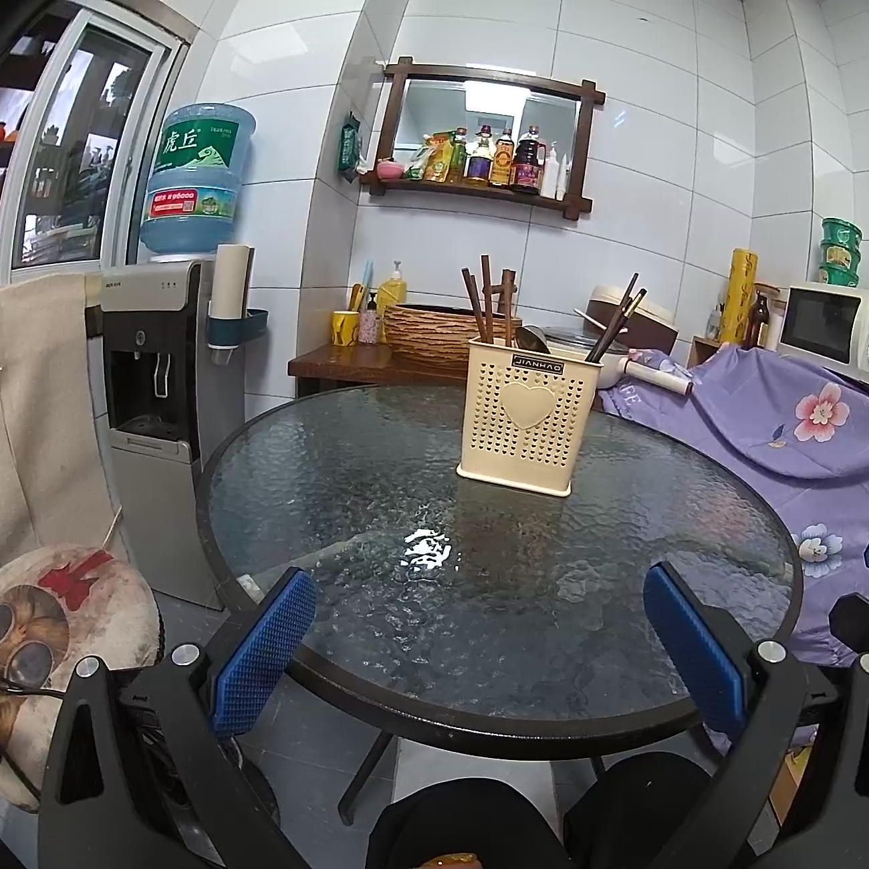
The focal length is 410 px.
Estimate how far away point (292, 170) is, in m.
0.799
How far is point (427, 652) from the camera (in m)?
0.237
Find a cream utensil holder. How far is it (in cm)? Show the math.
Location: (525, 418)
Edges: (466, 407), (583, 431)
Apparent size = sqrt((583 - 466)^2 + (431 - 407)^2) = 119 px
Actual size: about 12.9 cm
Distance = focal length * actual size / apparent size = 410 * 12.9 / 119 = 44.4 cm
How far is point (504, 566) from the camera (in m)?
0.335
